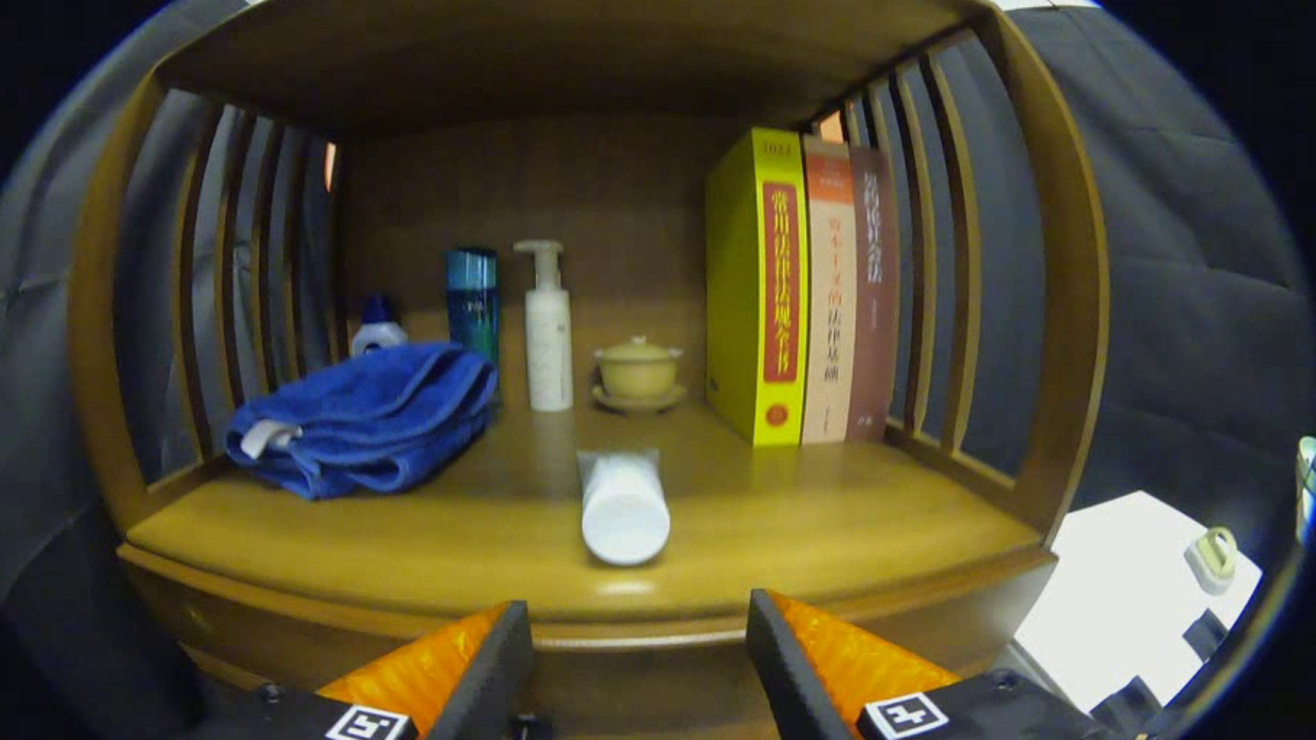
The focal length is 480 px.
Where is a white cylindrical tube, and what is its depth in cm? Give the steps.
Pixel: (623, 508)
Edges: (581, 510), (666, 507)
Size in the image = √((666 − 581)² + (510 − 507)²) = 85 px
Physical size ≈ 3.5 cm
Depth = focal length × physical size / size in the image = 480 × 3.5 / 85 = 19.8 cm
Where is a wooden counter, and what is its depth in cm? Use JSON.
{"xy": [824, 532], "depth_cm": 21.7}
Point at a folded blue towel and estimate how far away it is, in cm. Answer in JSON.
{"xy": [368, 419], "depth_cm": 26.5}
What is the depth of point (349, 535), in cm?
21.2
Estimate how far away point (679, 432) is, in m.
0.386
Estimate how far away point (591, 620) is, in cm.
16.6
